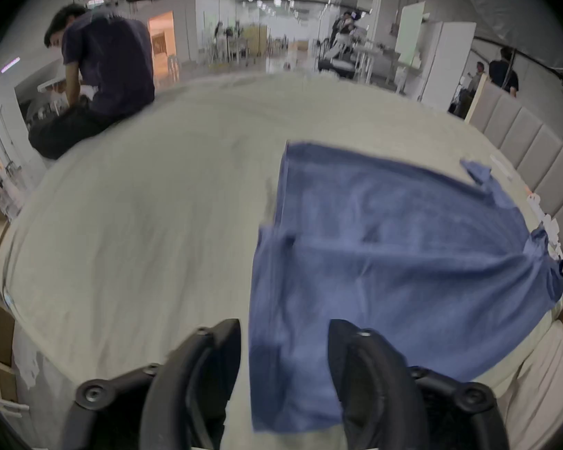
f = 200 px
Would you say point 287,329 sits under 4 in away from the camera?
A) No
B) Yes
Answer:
A
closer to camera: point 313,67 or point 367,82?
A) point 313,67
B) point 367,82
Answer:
B
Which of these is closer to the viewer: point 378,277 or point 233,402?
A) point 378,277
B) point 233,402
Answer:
B
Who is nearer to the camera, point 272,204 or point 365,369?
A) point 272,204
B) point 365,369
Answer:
B
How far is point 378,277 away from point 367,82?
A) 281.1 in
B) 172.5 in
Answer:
B
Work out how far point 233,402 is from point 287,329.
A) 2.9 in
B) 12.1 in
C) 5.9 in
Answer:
A
